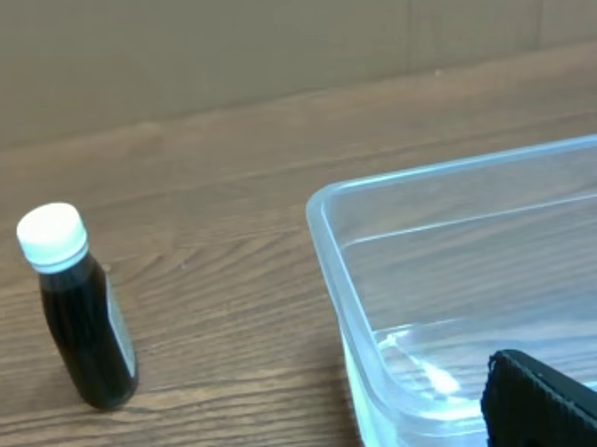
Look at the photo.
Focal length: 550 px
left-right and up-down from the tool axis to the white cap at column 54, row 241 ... left: 7.7 cm, then down: 6.4 cm
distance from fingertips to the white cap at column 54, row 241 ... 17.2 cm
